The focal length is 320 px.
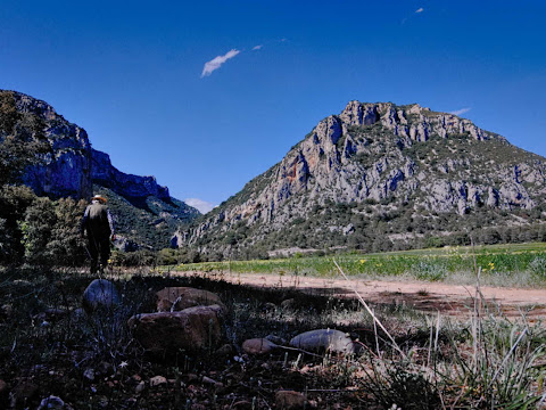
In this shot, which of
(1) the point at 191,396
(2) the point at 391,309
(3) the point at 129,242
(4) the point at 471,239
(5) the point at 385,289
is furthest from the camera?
(3) the point at 129,242

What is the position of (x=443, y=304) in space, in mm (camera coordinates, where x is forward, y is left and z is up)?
(6806, -3461, -2040)

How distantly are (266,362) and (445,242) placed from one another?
61353 millimetres

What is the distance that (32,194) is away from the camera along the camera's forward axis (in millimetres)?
35515

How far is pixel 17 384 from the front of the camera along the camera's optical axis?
66.9 inches

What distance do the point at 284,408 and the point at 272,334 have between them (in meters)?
1.60

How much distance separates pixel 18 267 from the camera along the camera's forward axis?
25.4 feet

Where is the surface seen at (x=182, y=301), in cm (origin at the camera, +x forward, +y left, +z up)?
(379, 108, -114)

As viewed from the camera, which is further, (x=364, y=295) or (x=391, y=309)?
(x=364, y=295)

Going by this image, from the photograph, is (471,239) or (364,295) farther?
(364,295)

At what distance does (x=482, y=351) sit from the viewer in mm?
1727

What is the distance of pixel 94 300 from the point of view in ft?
11.6

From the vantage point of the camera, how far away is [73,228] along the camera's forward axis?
98.2 ft

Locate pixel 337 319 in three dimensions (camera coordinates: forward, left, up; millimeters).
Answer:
(4309, -836, -1508)

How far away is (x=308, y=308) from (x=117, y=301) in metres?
2.96

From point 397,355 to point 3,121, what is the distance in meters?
20.5

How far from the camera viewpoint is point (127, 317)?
8.59 ft

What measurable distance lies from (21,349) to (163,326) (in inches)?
38.7

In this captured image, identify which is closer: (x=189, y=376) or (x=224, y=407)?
(x=224, y=407)

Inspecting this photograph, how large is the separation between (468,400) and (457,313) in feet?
14.0

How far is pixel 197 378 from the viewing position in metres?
2.00

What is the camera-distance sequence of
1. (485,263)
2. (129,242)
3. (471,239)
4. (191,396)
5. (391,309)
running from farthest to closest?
(129,242), (485,263), (391,309), (191,396), (471,239)

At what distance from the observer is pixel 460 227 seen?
7853cm
